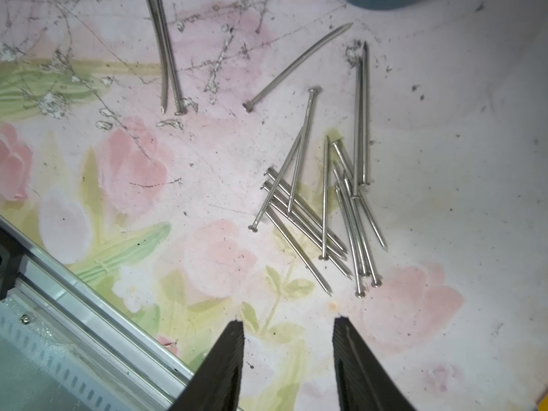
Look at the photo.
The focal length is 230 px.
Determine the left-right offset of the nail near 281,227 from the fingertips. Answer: Left: 0.5 cm
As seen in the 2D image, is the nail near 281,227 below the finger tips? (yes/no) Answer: No
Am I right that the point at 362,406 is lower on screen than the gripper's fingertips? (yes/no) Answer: Yes
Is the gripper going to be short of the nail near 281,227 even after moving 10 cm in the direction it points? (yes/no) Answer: No
